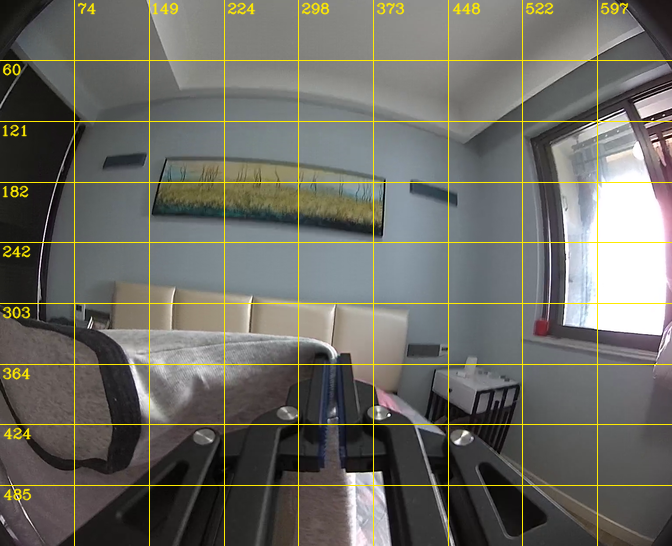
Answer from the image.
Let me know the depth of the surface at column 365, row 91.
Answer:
1.67 meters.
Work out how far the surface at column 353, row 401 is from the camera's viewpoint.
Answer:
0.08 meters.
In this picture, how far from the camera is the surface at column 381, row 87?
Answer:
1.71 meters.
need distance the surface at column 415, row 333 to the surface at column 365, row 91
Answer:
1.79 meters.
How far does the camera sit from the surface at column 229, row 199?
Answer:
1.50 meters.
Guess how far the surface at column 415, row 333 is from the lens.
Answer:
1.70 meters.
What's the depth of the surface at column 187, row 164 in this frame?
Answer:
1.45 meters.
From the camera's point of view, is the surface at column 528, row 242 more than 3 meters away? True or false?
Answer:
False.
